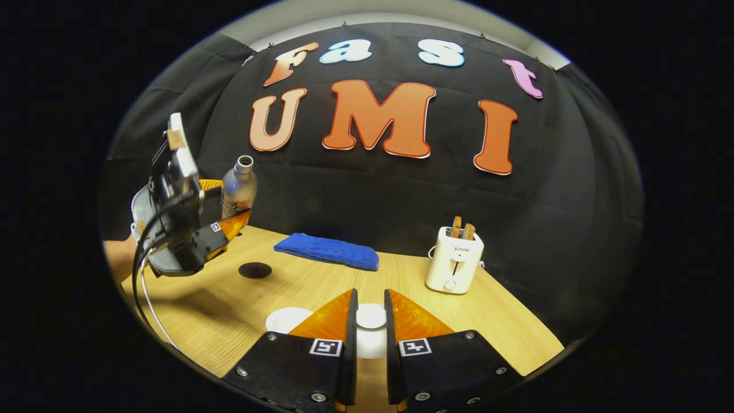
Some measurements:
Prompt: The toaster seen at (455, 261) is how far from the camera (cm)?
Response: 37.5 cm

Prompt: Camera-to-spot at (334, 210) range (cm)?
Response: 65.3 cm

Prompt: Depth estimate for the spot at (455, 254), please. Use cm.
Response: 37.3 cm

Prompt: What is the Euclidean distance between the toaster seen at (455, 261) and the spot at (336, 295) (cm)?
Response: 28.6 cm

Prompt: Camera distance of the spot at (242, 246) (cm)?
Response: 53.7 cm

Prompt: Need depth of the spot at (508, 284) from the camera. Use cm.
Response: 50.8 cm

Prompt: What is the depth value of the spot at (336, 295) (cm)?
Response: 37.6 cm

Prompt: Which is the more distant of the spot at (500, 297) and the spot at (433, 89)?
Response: The spot at (433, 89)

